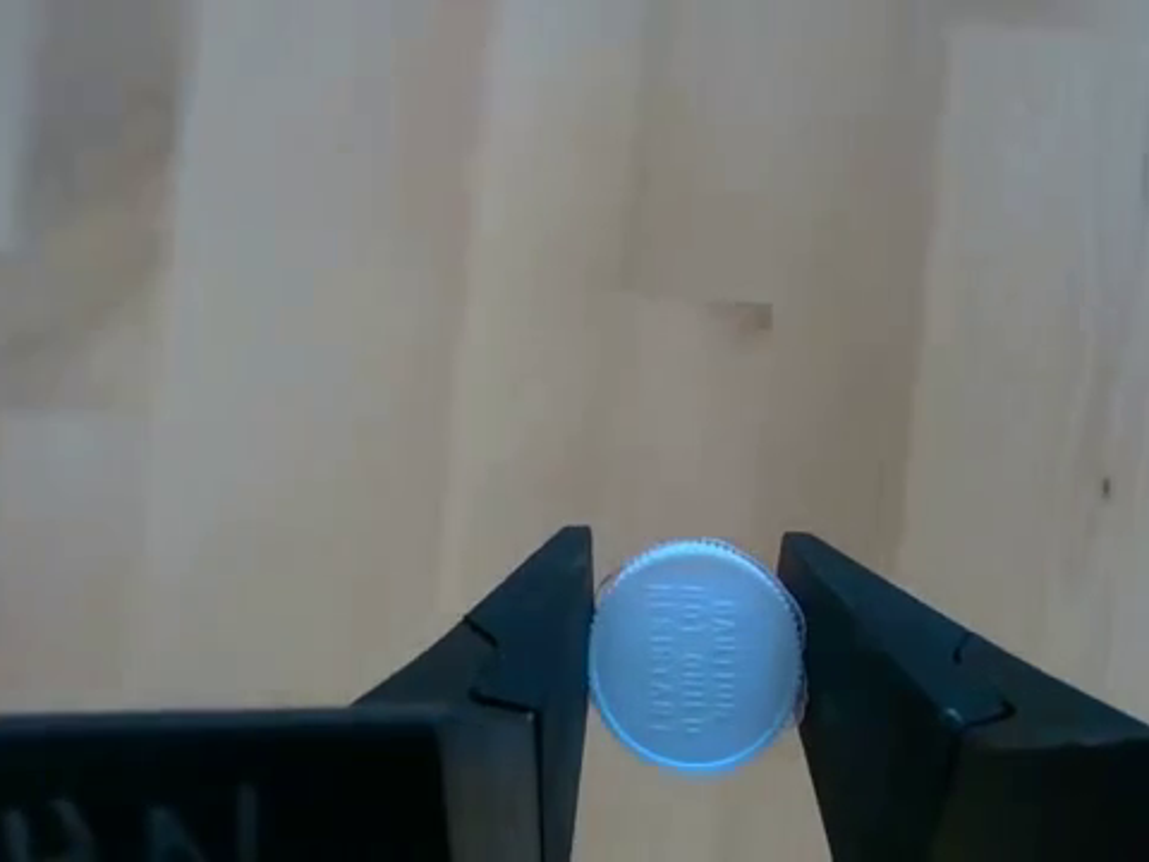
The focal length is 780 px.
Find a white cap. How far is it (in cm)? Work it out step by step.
Pixel: (697, 618)
Endpoints: (695, 539), (695, 772)
Size in pixels = 772 − 539 = 233 px
Physical size ≈ 2.7 cm
Distance from the camera = focal length × physical size / size in pixels = 780 × 2.7 / 233 = 9.0 cm
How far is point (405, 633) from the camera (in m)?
0.238
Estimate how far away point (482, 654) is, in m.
0.070
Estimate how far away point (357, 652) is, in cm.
23.8
